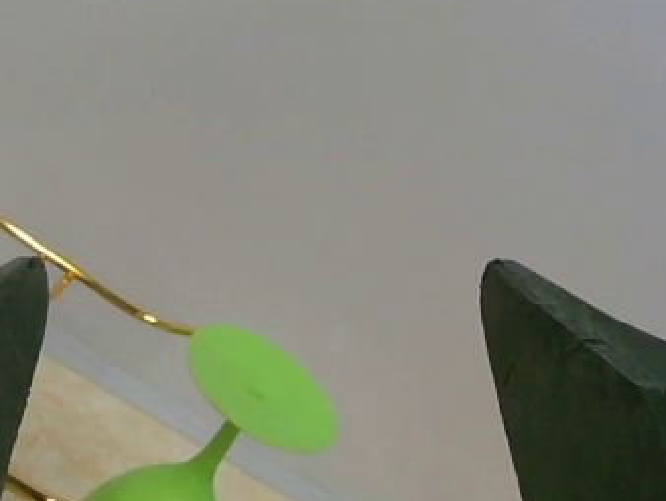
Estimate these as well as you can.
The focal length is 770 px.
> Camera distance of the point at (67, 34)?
~57.4 centimeters
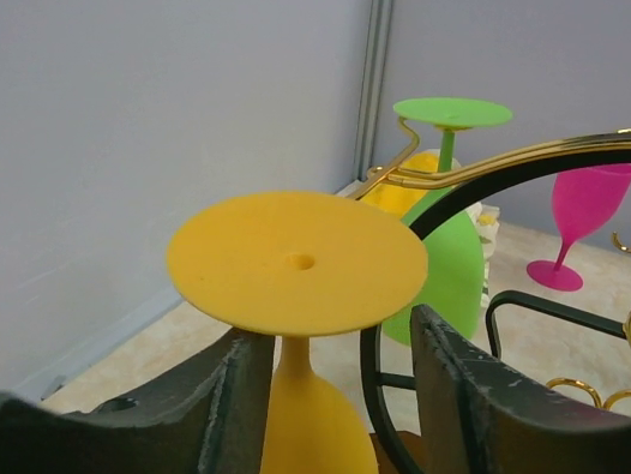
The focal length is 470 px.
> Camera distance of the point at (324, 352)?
~46.7 centimeters
